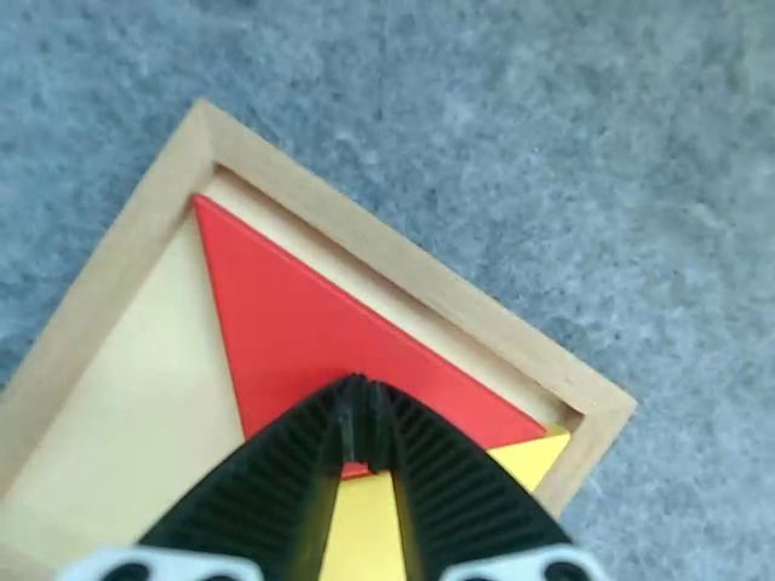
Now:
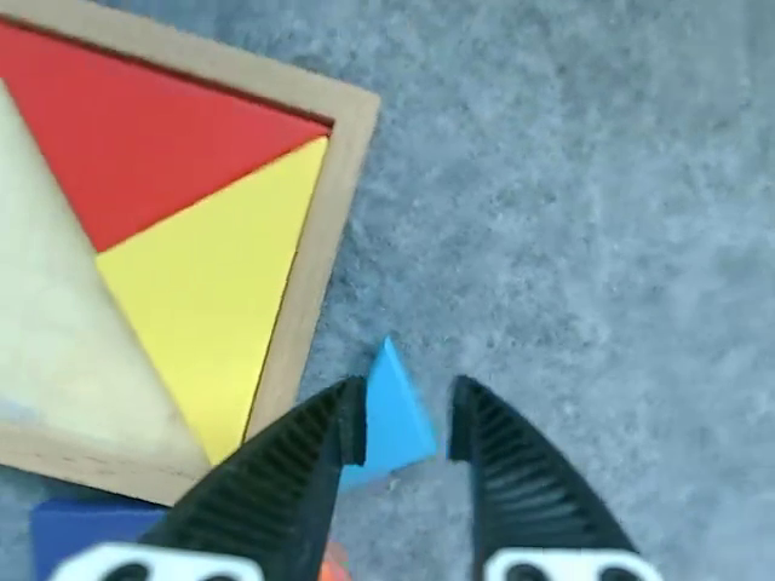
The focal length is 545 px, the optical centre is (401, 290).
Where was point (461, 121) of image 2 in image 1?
[701, 443]
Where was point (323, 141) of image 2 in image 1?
[566, 436]
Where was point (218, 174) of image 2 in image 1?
hidden
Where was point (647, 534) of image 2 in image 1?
out of view
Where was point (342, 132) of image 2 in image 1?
[587, 430]
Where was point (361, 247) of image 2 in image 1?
hidden
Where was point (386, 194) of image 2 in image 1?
[595, 489]
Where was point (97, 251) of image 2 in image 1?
hidden
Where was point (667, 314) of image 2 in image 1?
out of view
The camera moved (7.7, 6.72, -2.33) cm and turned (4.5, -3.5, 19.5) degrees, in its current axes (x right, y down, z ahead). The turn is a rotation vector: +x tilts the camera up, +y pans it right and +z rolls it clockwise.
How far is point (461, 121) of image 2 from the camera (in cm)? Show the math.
Match in image 1: (701, 443)
Lens distortion: small
Corrected for the turn = (701, 443) rotated by (-4.5, 3.5, -19.5) degrees = (795, 374)
Disparity in x = 795 − 461 = 334 px
Pixels from centre = 795 − 401 = 394 px
Depth = (focal length × move right − pixels from centre × move ahead) / disparity = (545 × 7.7 − 394 × (-2.33)) / 334 = (4196.5 − (-918.02)) / 334 = 5114.52 / 334 = 15.3 cm
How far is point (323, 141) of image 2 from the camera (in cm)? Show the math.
Match in image 1: (566, 436)
Lens distortion: small
Corrected for the turn = (566, 436) rotated by (-4.5, 3.5, -19.5) degrees = (655, 413)
Disparity in x = 655 − 323 = 332 px
Pixels from centre = 655 − 401 = 254 px
Depth = (focal length × move right − pixels from centre × move ahead) / disparity = (545 × 7.7 − 254 × (-2.33)) / 332 = (4196.5 − (-591.82)) / 332 = 4788.32 / 332 = 14.4 cm
